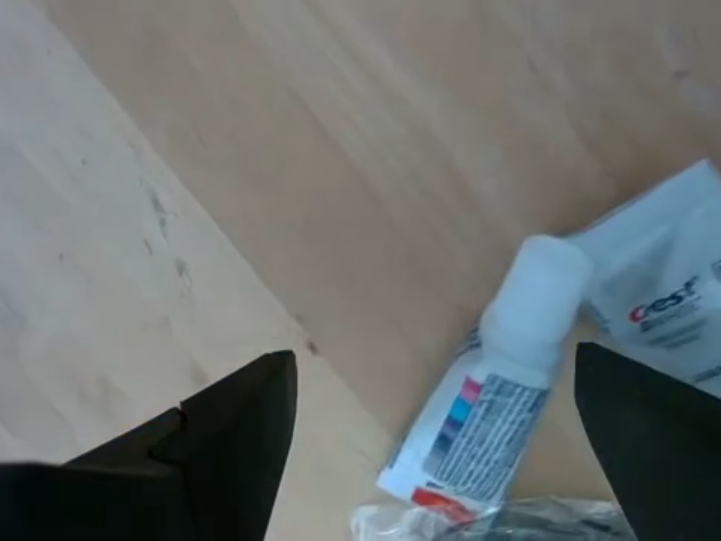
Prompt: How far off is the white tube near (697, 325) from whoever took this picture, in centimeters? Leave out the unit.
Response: 9.1

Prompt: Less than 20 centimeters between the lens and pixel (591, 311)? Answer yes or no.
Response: yes

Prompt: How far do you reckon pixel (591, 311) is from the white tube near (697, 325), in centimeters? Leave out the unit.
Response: 2.4

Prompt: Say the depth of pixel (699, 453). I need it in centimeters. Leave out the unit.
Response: 6.5

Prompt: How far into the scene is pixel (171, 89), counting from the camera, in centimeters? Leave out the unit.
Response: 13.2

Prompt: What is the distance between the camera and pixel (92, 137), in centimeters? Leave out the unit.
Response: 14.9

